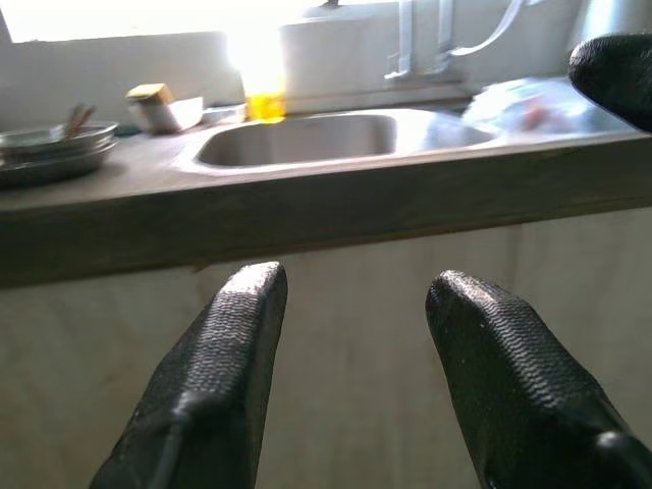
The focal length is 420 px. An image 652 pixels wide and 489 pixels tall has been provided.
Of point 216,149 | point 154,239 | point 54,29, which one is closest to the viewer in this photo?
point 154,239

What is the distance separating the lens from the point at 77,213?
411mm

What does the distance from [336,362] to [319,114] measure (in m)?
0.56

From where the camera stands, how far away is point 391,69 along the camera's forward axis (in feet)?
3.02

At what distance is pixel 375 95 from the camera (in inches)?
37.00

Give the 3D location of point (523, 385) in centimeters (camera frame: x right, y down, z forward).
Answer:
(2.9, 2.2, 6.2)

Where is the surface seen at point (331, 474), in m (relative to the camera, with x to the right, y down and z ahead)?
(0.005, 0.364, 0.646)

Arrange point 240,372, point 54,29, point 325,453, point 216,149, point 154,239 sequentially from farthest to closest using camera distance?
1. point 54,29
2. point 216,149
3. point 325,453
4. point 154,239
5. point 240,372

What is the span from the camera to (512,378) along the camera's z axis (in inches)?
2.53

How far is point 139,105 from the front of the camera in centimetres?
78.6

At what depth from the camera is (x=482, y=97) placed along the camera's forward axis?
67.5 centimetres

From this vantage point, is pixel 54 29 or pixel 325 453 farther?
pixel 54 29

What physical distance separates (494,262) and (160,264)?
39.6 centimetres

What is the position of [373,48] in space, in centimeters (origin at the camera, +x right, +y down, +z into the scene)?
(9.7, -42.0, 89.9)

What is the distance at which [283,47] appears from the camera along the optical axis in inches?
34.56

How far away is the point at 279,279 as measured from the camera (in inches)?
3.61

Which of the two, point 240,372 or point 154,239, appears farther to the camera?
point 154,239

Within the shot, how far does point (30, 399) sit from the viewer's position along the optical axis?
51.6 cm

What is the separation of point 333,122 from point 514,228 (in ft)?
1.66

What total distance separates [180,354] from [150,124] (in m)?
0.84

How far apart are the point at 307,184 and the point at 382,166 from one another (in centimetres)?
8.0

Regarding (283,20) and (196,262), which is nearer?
(196,262)

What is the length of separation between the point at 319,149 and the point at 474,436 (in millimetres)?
862
